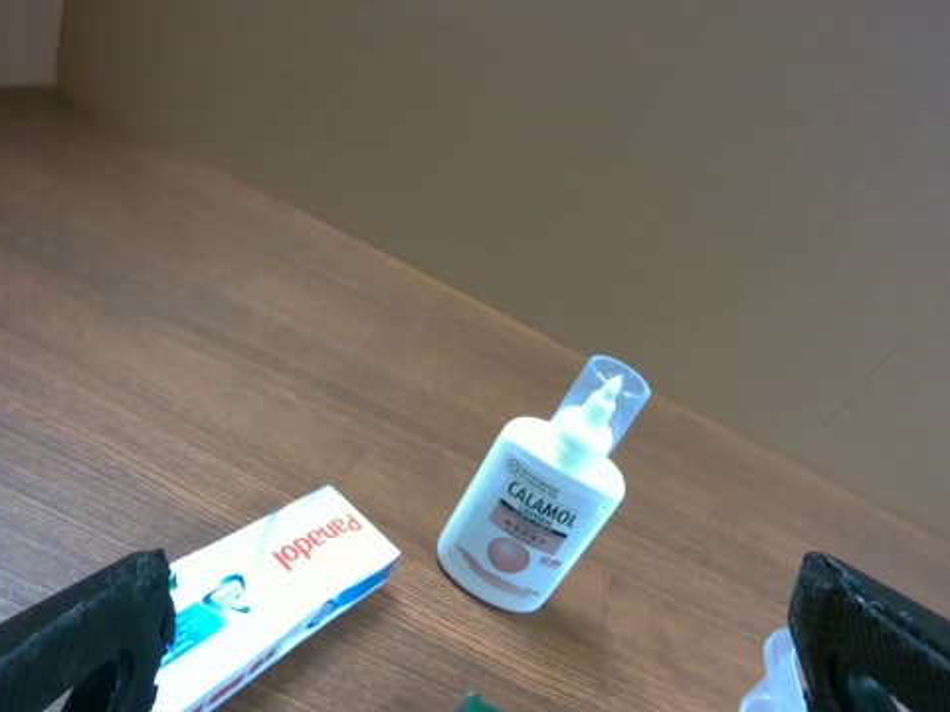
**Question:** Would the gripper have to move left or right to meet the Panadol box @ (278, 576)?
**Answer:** left

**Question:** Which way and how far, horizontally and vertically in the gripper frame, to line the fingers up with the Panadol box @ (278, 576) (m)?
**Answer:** 0.081 metres to the left / 0.115 metres down

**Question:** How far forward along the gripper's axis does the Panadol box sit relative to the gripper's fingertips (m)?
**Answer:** 0.117 metres

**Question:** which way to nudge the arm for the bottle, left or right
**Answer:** right

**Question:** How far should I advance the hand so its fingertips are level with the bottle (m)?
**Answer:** 0.159 metres

